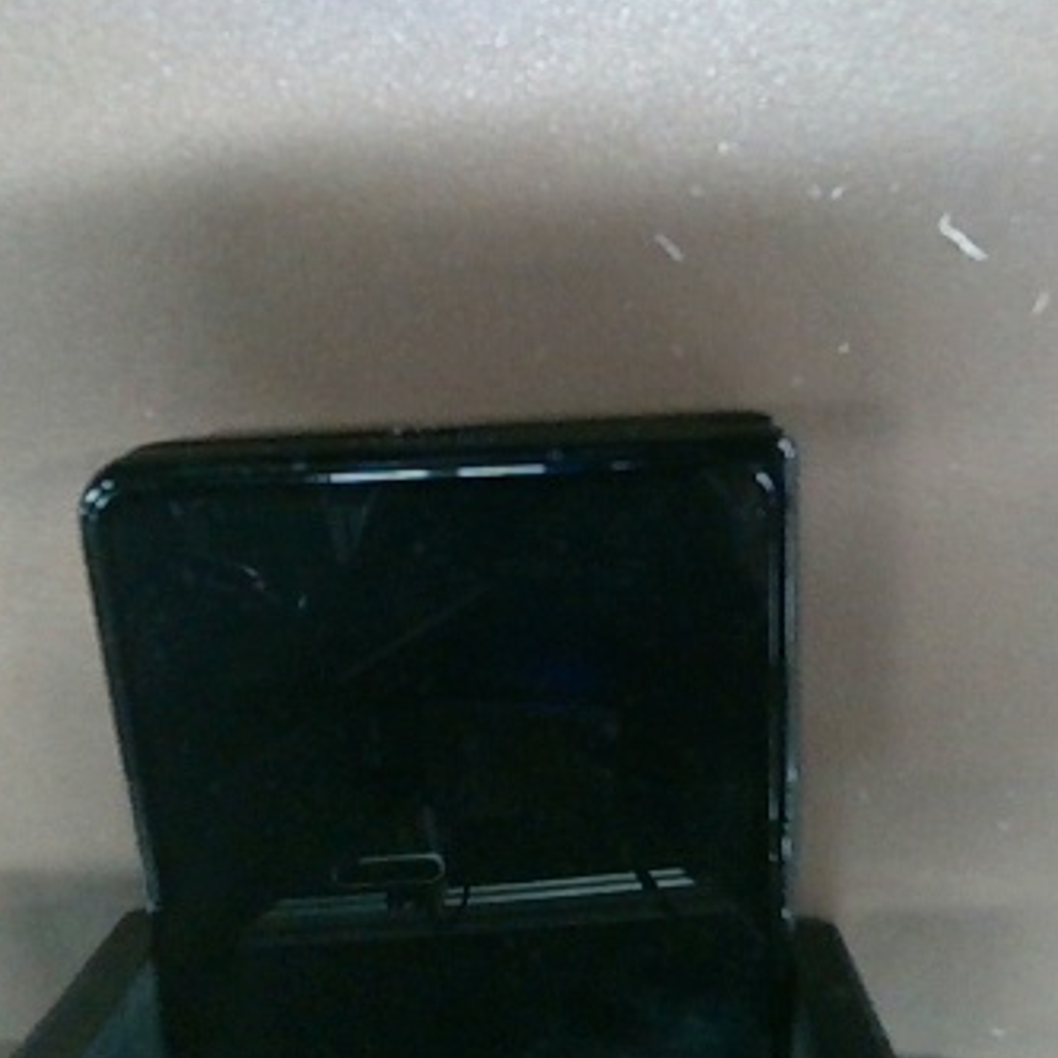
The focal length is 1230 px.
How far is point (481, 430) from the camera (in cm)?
12.7
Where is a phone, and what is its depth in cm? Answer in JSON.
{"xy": [455, 697], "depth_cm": 12.6}
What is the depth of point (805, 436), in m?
0.132
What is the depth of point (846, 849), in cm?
14.6
